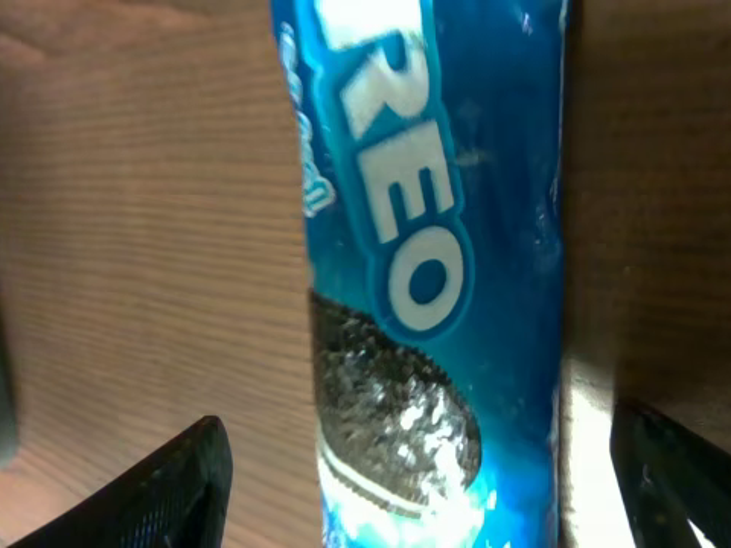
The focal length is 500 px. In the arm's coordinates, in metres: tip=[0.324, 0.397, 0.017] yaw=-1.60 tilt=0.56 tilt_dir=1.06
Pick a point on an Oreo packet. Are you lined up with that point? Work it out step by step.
Oreo packet: at (427, 76)
Going straight down, the gripper lands at: (405, 453)
Gap right in the image ≈ 0.008 m
Gap up in the image ≈ 0.066 m
Image right, in the arm's axes = (cos(yaw), sin(yaw)) = (cos(-1.60), sin(-1.60)) = (-0.029, -1.000)
Image up, in the arm's axes = (-sin(yaw), cos(yaw)) = (1.000, -0.029)
Move = gap right × image right + gap up × image up = 0.008 × (-0.029, -1.000) + 0.066 × (1.000, -0.029) = (0.066, -0.010) m
Target = tip + move = (0.324, 0.397) + (0.066, -0.010) = (0.390, 0.387) m
Distance to move = √(0.066² + (-0.010)²) = 0.067 m
Lined up (within 0.02 m)? 0.067 ≥ 0.02, so no
